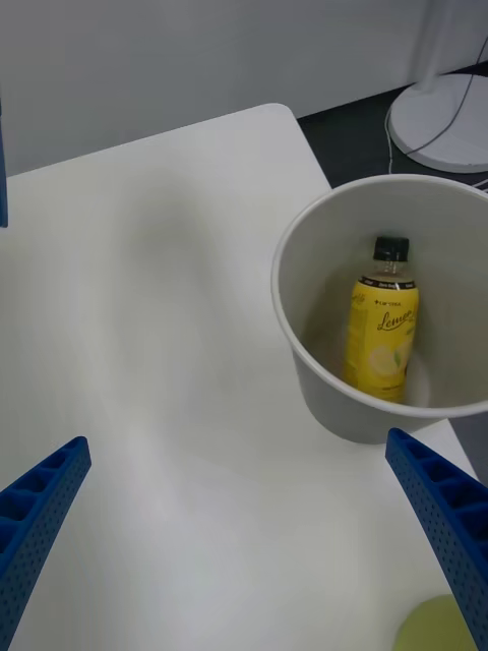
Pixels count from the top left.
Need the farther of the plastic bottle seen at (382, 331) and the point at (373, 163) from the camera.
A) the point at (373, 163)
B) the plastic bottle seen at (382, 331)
A
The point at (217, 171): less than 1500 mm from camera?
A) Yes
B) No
A
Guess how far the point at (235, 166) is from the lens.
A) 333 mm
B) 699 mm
B
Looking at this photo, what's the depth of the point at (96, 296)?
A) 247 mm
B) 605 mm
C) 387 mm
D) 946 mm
B
